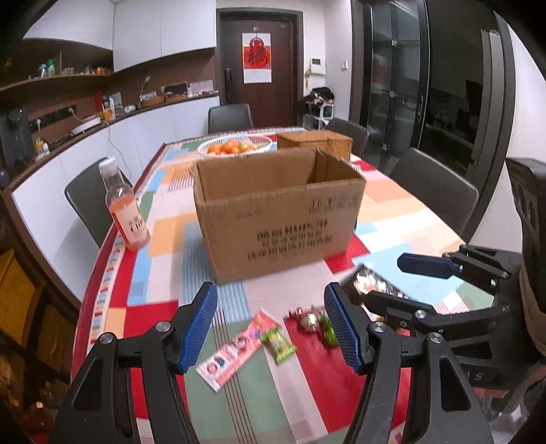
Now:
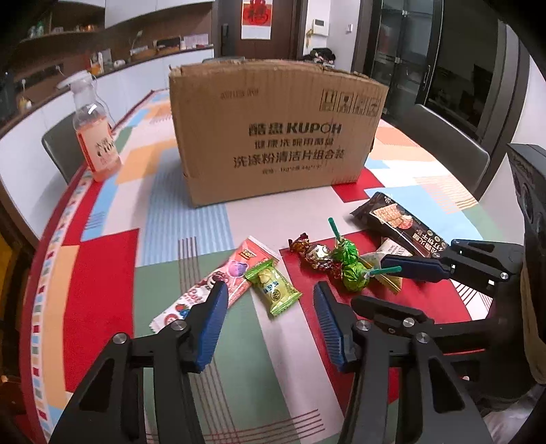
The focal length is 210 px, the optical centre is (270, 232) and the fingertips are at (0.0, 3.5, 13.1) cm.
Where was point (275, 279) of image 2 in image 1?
[279, 340]
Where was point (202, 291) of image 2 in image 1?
[232, 348]
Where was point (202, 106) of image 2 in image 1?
[223, 225]
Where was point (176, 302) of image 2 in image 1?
[214, 355]
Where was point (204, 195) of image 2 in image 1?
[227, 277]
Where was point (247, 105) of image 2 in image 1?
[254, 220]
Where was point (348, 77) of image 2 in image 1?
[330, 186]
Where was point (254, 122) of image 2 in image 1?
[260, 230]
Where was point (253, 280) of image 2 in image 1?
[264, 340]
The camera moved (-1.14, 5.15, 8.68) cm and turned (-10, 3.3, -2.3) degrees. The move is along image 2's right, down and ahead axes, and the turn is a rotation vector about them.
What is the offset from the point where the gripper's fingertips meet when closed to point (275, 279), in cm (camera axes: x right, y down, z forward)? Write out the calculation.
Match in image 1: (279, 340)
Lens distortion: too large to triangulate
Estimated depth: about 16.7 cm
Right of the camera = (x - centre x) * depth / focal length = (275 - 270) * 16.7 / 210 = 0.4 cm
Down from the camera = (y - centre y) * depth / focal length = (279 - 232) * 16.7 / 210 = 3.7 cm
Offset = (right, down, depth) - fingertips = (0.4, 3.7, 16.7) - (0.0, 3.5, 13.1) = (0.4, 0.2, 3.6) cm
Between the fingers? no
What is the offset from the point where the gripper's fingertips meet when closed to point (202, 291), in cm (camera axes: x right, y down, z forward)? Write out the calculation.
Match in image 1: (232, 348)
Lens distortion: too large to triangulate
Estimated depth: about 15.9 cm
Right of the camera: about -5.4 cm
Down from the camera: about 4.8 cm
Offset = (right, down, depth) - fingertips = (-5.4, 4.8, 15.9) - (0.0, 3.5, 13.1) = (-5.4, 1.3, 2.8) cm
Between the fingers? no
